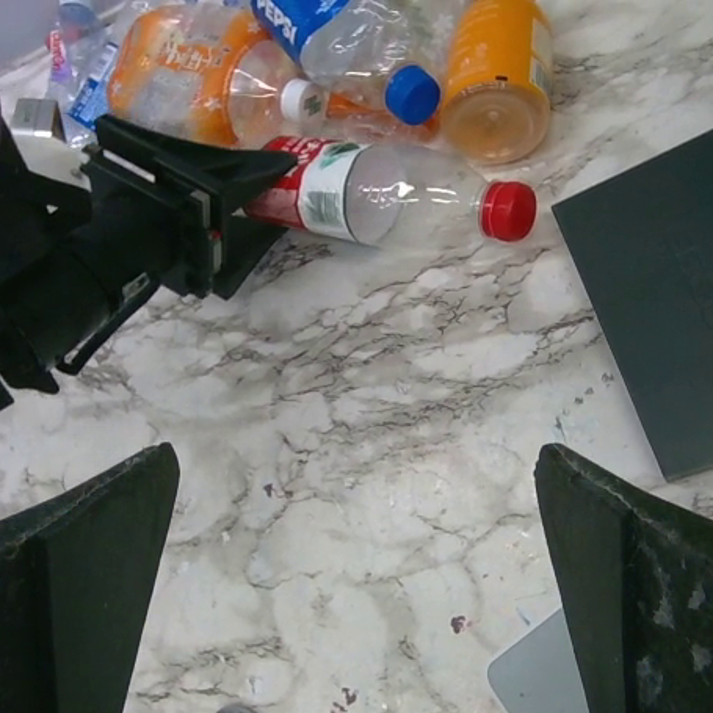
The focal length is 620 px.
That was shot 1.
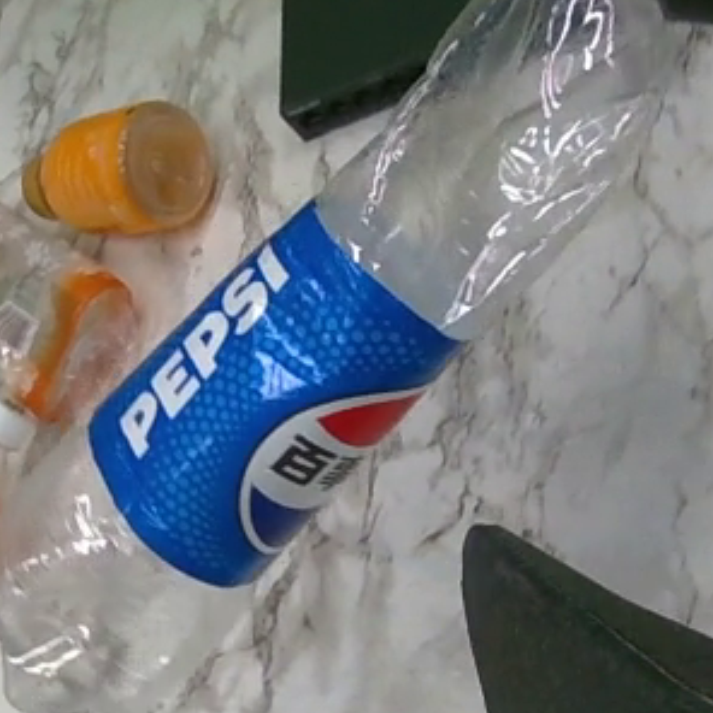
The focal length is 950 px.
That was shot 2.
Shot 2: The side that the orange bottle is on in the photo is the left.
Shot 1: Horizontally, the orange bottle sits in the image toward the right.
